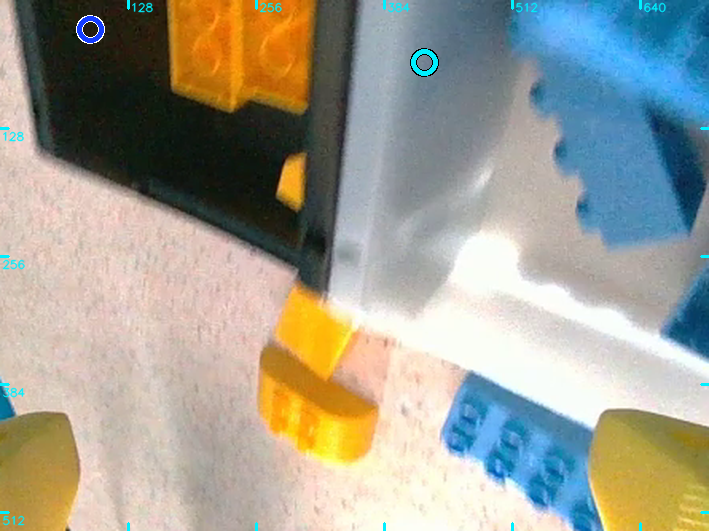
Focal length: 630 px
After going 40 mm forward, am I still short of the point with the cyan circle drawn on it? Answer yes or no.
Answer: yes
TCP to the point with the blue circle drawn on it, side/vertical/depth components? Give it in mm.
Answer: 78 mm to the left; 36 mm up; 139 mm forward
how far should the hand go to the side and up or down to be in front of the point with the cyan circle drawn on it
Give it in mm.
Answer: 19 mm to the right; 43 mm up
